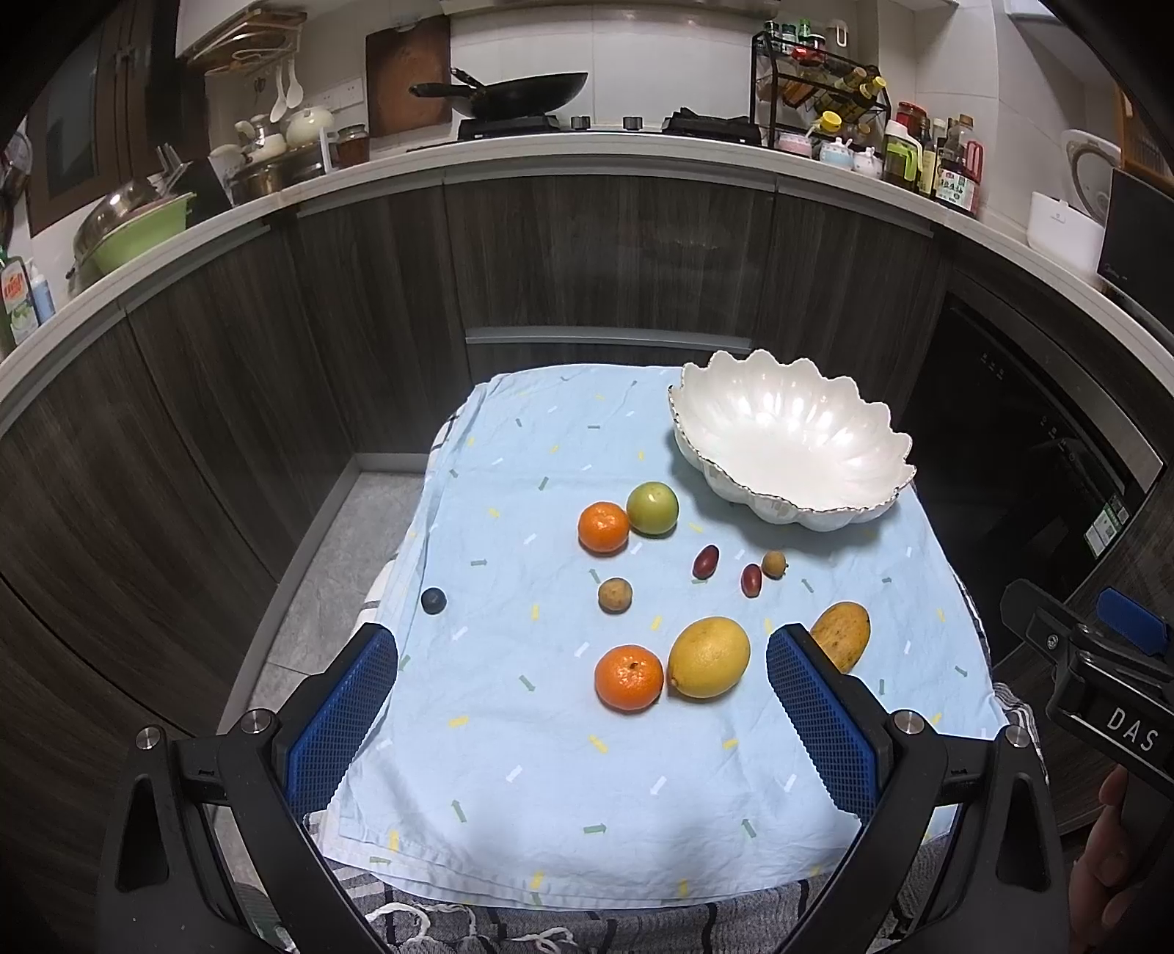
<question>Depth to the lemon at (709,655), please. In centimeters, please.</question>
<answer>Approximately 27.3 centimeters.</answer>
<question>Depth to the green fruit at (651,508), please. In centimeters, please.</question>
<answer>Approximately 39.0 centimeters.</answer>
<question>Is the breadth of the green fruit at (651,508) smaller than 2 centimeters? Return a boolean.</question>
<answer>False</answer>
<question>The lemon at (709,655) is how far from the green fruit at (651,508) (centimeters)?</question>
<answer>Close to 15.1 centimeters.</answer>
